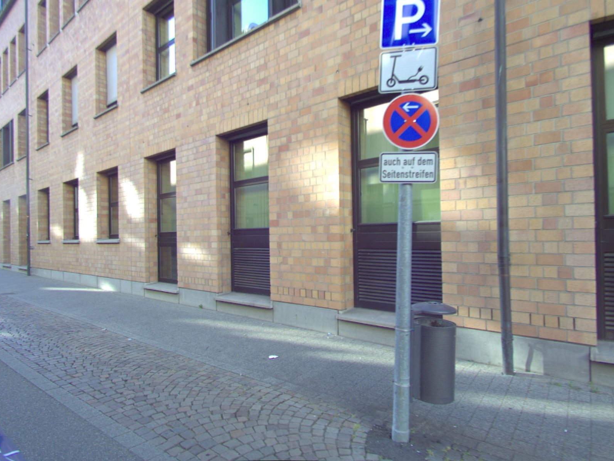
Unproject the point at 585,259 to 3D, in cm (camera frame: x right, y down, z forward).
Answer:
(273, 28, 394)

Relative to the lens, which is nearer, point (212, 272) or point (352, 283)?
point (352, 283)

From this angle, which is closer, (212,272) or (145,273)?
(212,272)

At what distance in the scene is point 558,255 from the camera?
407cm

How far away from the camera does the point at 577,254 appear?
3989mm

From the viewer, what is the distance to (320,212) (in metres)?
6.02

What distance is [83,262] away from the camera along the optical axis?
39.6 feet

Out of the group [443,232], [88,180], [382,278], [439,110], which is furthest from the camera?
[88,180]

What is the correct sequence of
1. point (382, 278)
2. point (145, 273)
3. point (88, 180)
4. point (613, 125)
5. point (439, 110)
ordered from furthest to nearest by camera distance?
point (88, 180) > point (145, 273) > point (382, 278) > point (613, 125) > point (439, 110)

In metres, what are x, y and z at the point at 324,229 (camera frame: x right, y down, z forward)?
(0.26, -0.02, 5.95)

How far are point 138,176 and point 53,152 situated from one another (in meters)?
6.92

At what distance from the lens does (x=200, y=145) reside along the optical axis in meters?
7.98

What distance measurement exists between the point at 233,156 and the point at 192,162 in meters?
0.98

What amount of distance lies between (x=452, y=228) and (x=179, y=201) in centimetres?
596

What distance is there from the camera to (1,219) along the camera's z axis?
19.1m

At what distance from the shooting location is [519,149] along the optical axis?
4314 mm

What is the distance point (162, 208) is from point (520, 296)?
8.43m

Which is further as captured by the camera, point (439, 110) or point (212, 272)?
point (212, 272)

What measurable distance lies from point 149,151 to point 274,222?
4.12 m

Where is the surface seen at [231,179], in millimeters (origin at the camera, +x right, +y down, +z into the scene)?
(-1575, -1031, 7852)

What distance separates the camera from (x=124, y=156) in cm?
1022

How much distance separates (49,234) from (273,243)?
11966mm

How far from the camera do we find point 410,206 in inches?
224
